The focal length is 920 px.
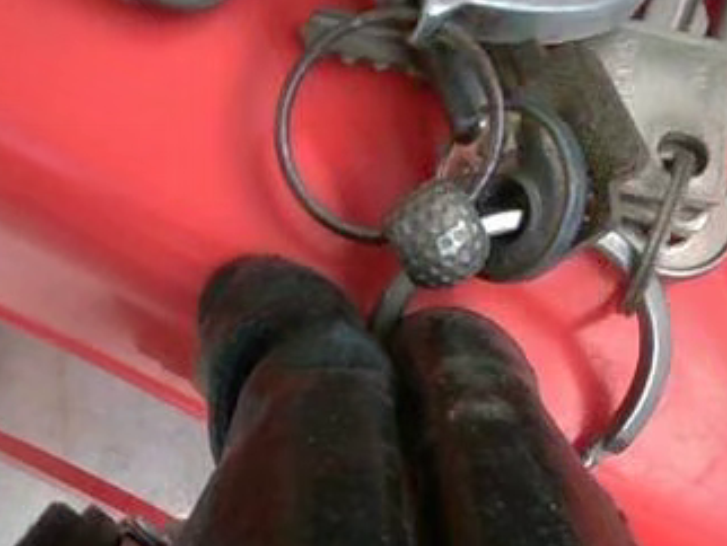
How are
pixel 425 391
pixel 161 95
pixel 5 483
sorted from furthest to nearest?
pixel 5 483 > pixel 161 95 > pixel 425 391

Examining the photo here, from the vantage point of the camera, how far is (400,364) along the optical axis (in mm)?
87

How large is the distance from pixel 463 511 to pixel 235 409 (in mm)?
25

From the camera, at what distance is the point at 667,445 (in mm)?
116

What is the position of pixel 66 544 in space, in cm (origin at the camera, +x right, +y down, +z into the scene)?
(-8.8, 8.0, 26.3)

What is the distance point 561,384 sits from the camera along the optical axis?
11.0 centimetres

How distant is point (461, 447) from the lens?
0.223 ft

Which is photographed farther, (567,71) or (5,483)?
(5,483)

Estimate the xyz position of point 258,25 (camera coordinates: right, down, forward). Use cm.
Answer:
(-1.2, -2.8, 10.5)

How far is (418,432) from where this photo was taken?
74 mm

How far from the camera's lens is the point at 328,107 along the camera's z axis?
10.6 cm

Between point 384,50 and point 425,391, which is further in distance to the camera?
point 384,50

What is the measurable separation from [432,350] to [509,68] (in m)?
0.036

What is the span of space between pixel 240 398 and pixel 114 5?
49 millimetres

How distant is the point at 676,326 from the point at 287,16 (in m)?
0.062

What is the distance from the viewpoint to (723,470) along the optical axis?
11.7cm

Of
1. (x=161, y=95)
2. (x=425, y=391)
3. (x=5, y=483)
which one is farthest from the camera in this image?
(x=5, y=483)

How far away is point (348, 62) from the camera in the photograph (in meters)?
0.104

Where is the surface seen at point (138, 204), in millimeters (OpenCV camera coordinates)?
(-24, -7, 97)

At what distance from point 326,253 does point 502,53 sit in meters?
0.030

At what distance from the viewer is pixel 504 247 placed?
3.89 inches

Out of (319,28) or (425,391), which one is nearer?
(425,391)
